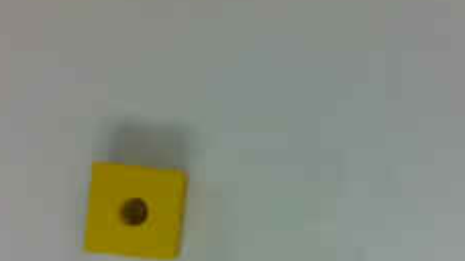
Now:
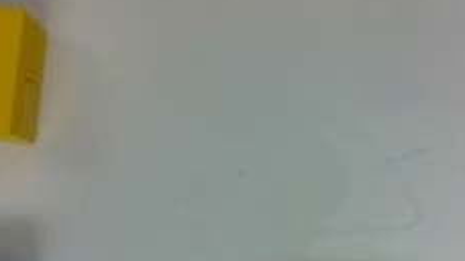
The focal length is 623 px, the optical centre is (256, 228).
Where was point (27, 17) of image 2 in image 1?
[183, 175]
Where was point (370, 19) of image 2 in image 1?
[427, 162]
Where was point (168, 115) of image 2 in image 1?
[276, 234]
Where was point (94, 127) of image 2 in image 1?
[223, 244]
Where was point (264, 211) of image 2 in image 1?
out of view
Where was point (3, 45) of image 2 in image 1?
[168, 197]
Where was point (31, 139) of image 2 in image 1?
[179, 255]
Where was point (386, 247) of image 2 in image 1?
out of view
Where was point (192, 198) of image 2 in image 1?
out of view
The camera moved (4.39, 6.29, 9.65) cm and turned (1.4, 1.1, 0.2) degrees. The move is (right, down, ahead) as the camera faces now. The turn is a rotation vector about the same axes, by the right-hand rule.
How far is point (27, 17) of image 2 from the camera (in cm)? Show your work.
Match in image 1: (183, 175)
Lens distortion: small
With the camera's turn undone = (183, 175) rotated by (-1.4, -1.1, -0.2) degrees = (171, 190)
Shift in y = 190 − 17 = 173 px
Pixels from centre = 190 − 228 = -38 px
Depth = (focal length × move down − pixels from centre × move ahead) / shift = (623 × 6.29 − (-38) × 9.65) / 173 = (3918.67 − (-366.7)) / 173 = 4285.37 / 173 = 24.8 cm
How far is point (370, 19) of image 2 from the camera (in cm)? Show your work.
Match in image 1: (427, 162)
Lens distortion: small
With the camera's turn undone = (427, 162) rotated by (-1.4, -1.1, -0.2) degrees = (414, 177)
Shift in y = 177 − 19 = 158 px
Pixels from centre = 177 − 228 = -51 px
Depth = (focal length × move down − pixels from centre × move ahead) / shift = (623 × 6.29 − (-51) × 9.65) / 158 = (3918.67 − (-492.15)) / 158 = 4410.82 / 158 = 27.9 cm
